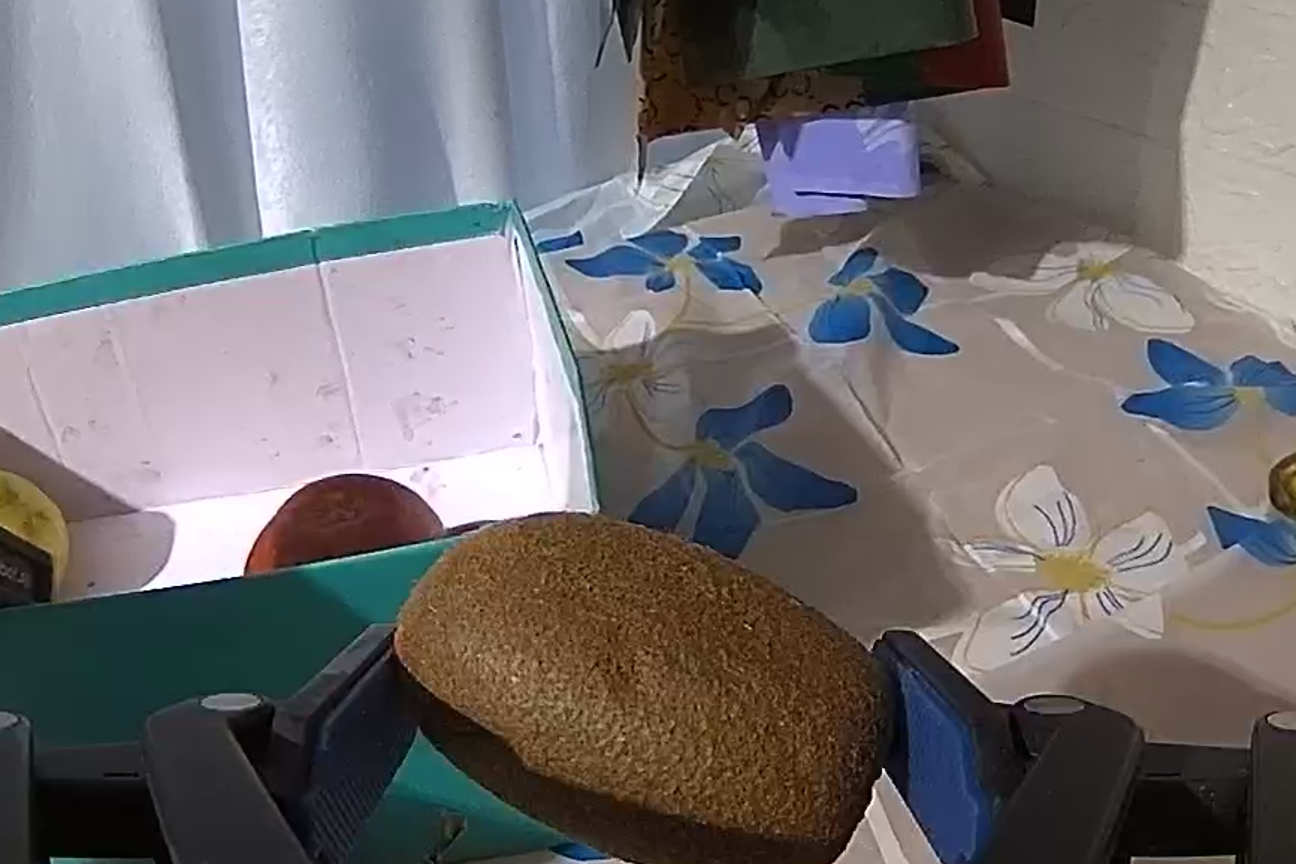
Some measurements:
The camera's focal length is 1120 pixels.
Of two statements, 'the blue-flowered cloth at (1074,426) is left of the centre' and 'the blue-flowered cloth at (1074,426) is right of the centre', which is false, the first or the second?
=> the first
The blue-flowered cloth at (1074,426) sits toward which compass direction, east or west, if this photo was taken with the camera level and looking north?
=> east
